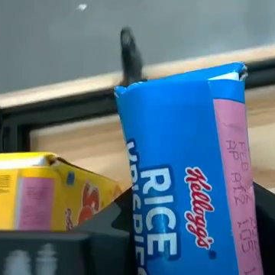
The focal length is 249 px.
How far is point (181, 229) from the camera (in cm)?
5.9
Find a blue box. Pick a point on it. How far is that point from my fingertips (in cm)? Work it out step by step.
Where the fingertips would meet: at (196, 182), depth ≈ 11.0 cm
Blue box: at (184, 167), depth ≈ 6.1 cm
Ahead = object depth − fingertip depth = 6.1 − 11.0 = -4.9 cm
Right of the fingertips ≈ -0.7 cm
Down from the fingertips ≈ -1.2 cm
Total distance = √(ahead² + right² + down²) = √((-4.9)² + (-0.7)² + (-1.2)²) = 5.1 cm
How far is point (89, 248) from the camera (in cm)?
3.5
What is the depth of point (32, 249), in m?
0.04
